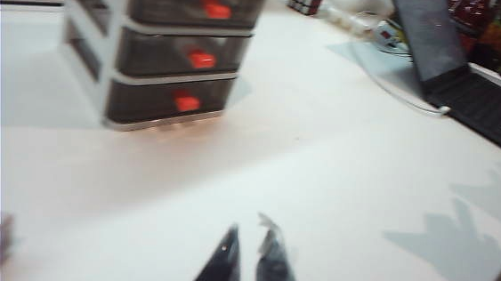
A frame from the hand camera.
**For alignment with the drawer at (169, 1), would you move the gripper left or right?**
Left

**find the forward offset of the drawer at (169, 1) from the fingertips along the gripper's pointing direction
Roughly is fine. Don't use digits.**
Two hundred sixty millimetres

